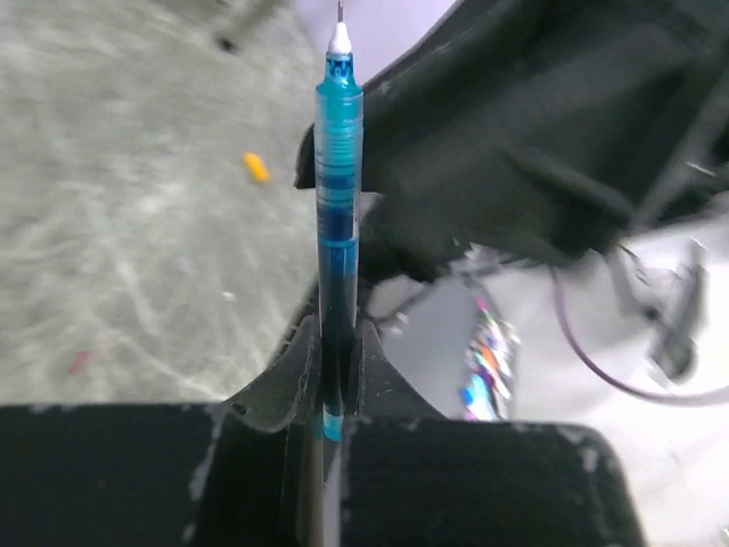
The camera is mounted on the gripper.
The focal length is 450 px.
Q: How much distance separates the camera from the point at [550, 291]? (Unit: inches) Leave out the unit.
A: 39.8
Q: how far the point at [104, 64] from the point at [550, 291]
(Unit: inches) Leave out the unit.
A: 36.7
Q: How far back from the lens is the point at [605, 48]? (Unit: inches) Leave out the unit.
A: 4.3
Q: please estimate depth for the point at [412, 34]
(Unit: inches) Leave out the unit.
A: 25.9
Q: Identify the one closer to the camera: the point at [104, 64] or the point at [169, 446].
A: point at [169, 446]
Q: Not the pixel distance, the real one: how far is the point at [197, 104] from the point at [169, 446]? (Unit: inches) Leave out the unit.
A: 18.4
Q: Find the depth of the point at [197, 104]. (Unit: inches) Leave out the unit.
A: 17.2
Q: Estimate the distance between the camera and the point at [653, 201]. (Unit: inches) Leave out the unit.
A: 5.1
